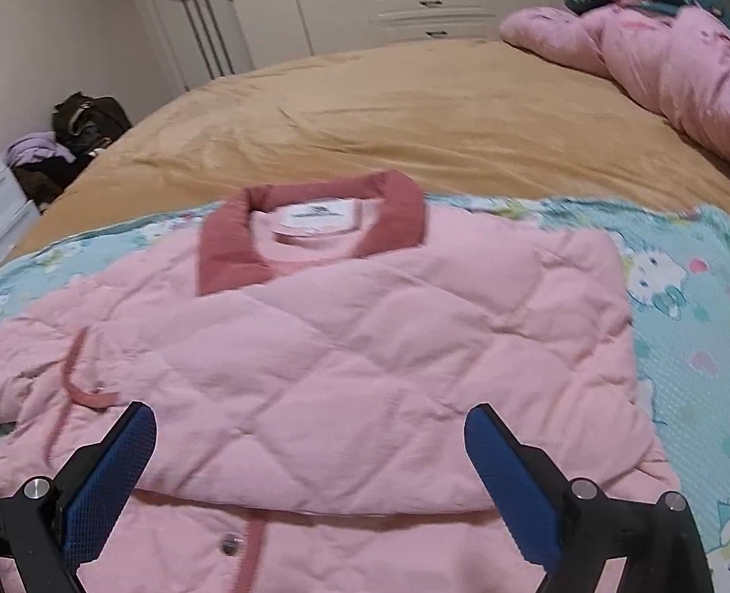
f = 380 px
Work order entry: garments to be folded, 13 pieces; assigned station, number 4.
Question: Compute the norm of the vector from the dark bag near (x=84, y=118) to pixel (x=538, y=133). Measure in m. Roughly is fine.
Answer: 2.22 meters

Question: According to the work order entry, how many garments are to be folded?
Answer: 13 pieces

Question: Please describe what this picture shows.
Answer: A pink quilted jacket with a darker pink collar lies partly folded on a bed, with two blue-padded gripper fingers in the foreground.

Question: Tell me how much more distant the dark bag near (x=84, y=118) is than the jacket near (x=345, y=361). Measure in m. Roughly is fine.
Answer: 1.31 meters

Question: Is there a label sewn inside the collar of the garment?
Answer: Yes, there is.

